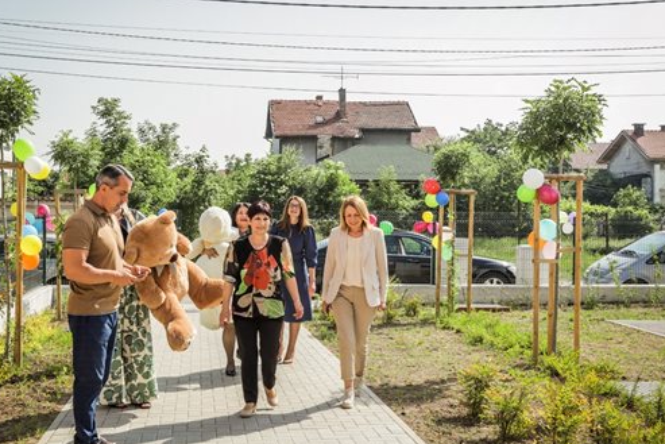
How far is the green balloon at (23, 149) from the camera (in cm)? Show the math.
Endpoints: (21, 138), (21, 162)
True size ≈ 25.7 cm
Apparent size = 162 - 138 = 24 px
Focal length ≈ 750 px
Distance from the camera = focal length * true size / apparent size = 750 * 25.7 / 24 = 803.1 cm
